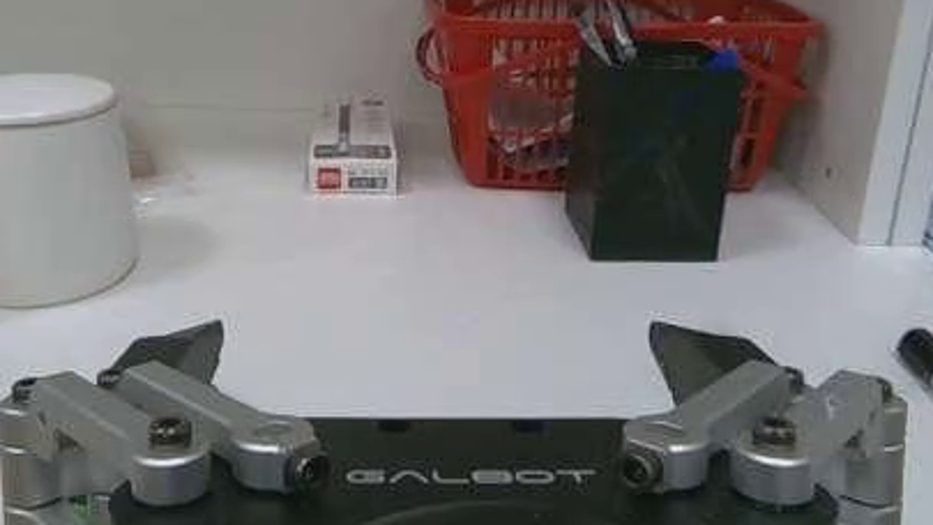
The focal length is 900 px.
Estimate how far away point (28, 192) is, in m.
0.413
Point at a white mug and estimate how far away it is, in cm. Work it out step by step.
Pixel: (31, 189)
Endpoints: (19, 307), (23, 75)
Span in the image = √((23 - 19)² + (307 - 75)²) = 232 px
Physical span ≈ 11.5 cm
Depth = focal length × physical span / span in the image = 900 × 11.5 / 232 = 44.6 cm
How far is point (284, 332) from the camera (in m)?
0.416
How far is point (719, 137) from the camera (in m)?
0.468
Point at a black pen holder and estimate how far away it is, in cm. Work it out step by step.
Pixel: (662, 150)
Endpoints: (644, 259), (664, 43)
Span in the image = √((664 - 644)² + (259 - 43)²) = 217 px
Physical span ≈ 12.4 cm
Depth = focal length × physical span / span in the image = 900 × 12.4 / 217 = 51.4 cm
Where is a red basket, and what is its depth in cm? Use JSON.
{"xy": [526, 63], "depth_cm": 54.1}
